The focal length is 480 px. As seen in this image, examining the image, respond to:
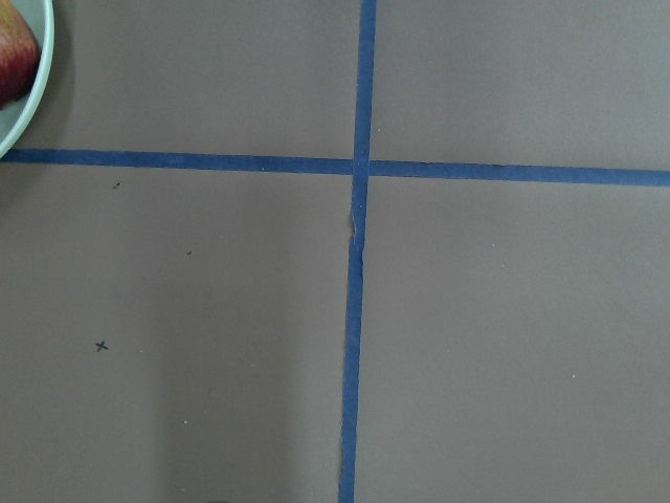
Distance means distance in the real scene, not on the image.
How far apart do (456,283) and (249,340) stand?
14.4 centimetres

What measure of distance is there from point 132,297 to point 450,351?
0.713 ft

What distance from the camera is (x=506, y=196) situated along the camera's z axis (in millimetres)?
321

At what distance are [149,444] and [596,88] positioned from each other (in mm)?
383

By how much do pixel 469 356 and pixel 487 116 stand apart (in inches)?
6.31

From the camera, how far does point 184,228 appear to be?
325 mm

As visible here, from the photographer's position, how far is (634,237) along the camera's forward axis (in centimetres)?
32.1

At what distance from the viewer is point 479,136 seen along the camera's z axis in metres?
0.321

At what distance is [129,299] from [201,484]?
13.5cm

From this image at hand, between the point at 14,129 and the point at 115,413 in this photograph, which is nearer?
the point at 14,129

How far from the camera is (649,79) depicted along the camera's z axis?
1.047ft

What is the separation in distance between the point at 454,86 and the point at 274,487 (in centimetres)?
29.5

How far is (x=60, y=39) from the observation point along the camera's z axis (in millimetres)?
324

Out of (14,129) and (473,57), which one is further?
(473,57)

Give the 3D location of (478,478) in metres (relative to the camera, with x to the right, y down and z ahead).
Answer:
(0.097, 0.154, 0.324)

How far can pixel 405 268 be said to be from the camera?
32.3cm

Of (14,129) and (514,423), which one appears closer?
(14,129)

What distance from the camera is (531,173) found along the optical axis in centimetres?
32.1

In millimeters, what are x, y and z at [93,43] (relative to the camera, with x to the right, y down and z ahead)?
(-162, -139, 324)

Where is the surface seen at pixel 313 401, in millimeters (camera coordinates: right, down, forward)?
(-15, 102, 325)

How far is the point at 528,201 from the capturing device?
0.321 meters
